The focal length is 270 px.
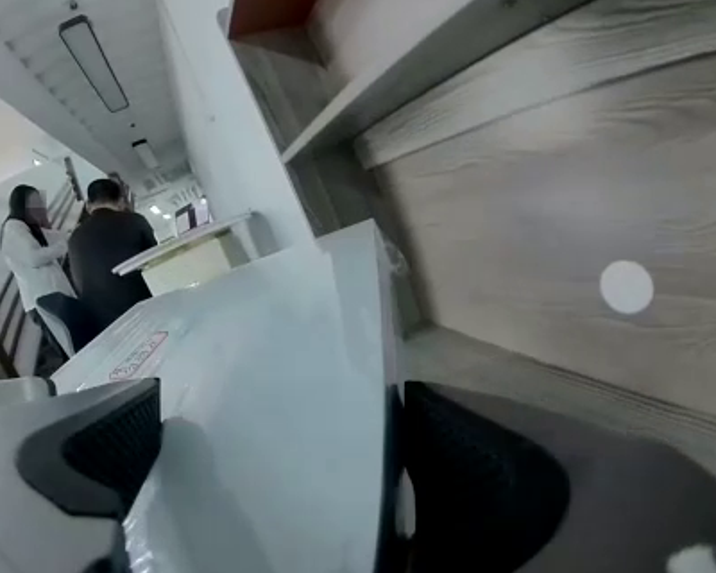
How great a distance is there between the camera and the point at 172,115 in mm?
2505

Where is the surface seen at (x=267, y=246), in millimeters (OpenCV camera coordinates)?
(-467, -209, 1345)

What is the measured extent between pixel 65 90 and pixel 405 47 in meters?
3.034

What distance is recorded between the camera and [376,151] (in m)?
0.362

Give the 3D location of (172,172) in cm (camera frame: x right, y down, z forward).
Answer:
(-344.8, -216.6, 404.9)

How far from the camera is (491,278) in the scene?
0.338 meters

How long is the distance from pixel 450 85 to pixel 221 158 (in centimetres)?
152.3

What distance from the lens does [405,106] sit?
0.279 meters

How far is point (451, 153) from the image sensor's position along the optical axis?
28.8cm

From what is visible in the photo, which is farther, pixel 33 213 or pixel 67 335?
pixel 33 213

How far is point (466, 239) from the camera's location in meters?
0.340

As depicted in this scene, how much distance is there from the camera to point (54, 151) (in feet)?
9.696

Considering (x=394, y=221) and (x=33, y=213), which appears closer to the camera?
(x=394, y=221)

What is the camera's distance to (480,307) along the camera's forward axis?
1.231 ft

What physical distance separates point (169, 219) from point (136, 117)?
264.5cm

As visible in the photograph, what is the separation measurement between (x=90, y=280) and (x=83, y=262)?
0.309 feet
